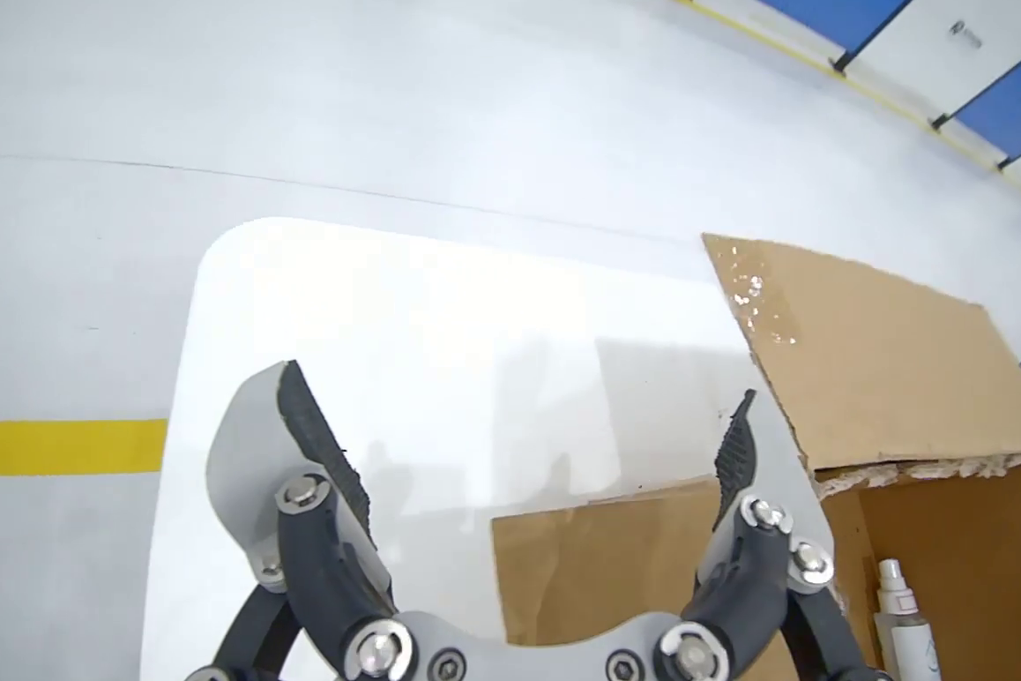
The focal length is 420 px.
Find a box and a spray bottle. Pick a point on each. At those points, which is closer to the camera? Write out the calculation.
Box: at (885, 358), depth: about 19.9 cm
Spray bottle: at (906, 650), depth: about 31.5 cm
Depths: 19.9 < 31.5
Closer to the camera: box
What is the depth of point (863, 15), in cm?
240.5
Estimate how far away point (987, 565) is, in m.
0.303
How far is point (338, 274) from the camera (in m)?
0.280
